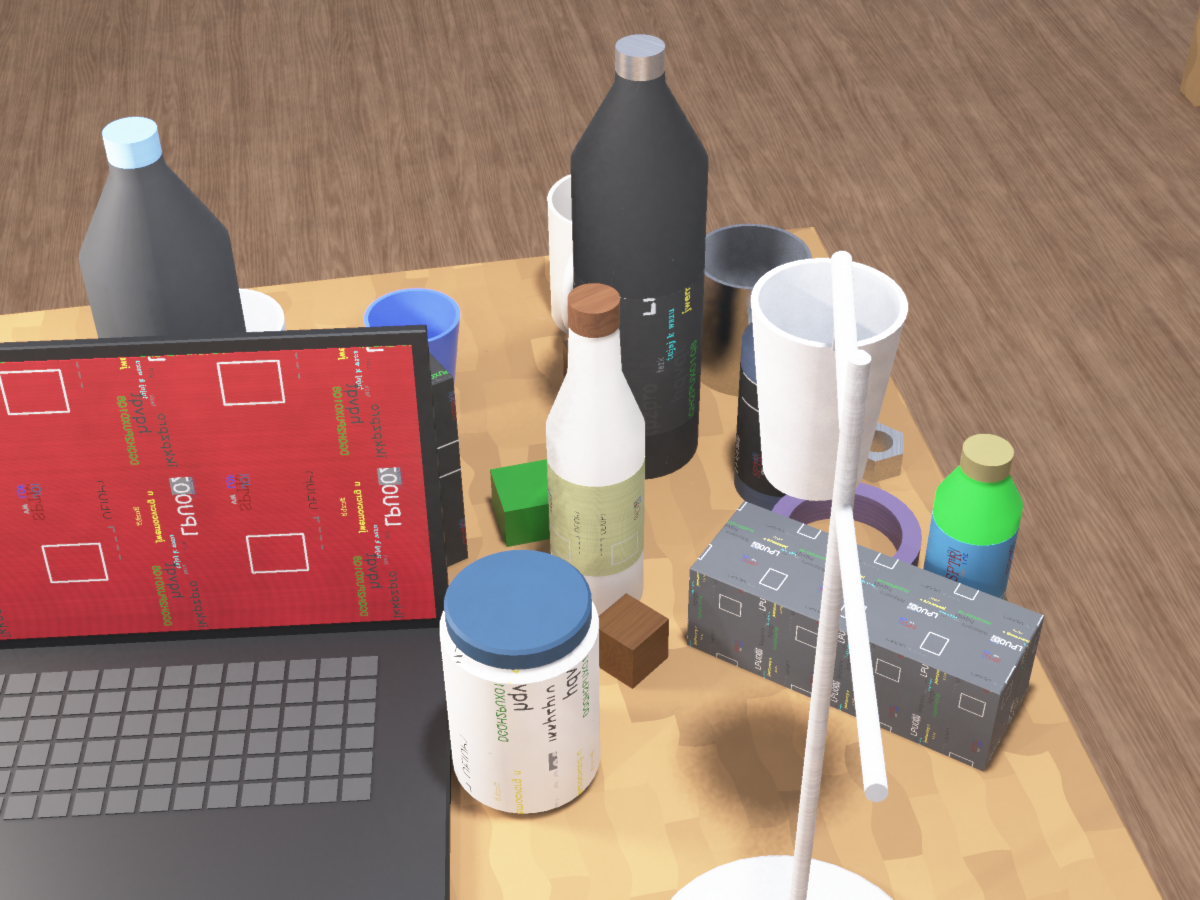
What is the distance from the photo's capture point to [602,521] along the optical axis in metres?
1.02

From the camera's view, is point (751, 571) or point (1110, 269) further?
point (1110, 269)

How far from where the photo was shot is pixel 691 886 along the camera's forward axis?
2.964 feet

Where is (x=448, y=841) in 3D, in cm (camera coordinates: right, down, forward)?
(-8.4, 21.8, 93.2)

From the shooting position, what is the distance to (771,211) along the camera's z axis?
9.431 ft

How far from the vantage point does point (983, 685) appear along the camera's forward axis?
3.081ft

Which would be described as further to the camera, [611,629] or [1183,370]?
[1183,370]

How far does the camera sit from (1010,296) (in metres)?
2.67

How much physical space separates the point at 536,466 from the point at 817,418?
406 millimetres

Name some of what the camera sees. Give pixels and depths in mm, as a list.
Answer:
- laptop (222, 618): 1040 mm
- block (521, 502): 1115 mm

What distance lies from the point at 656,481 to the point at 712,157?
1.92m

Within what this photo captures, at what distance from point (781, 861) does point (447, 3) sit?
9.427ft

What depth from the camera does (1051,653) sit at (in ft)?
6.83

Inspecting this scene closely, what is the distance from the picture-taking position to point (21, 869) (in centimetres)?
91.8

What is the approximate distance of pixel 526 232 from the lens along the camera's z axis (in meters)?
2.83

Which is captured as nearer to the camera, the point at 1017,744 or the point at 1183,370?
the point at 1017,744

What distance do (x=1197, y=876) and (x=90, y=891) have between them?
132.8 cm

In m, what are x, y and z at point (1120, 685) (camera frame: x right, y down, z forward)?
(0.635, 0.287, 2.041)
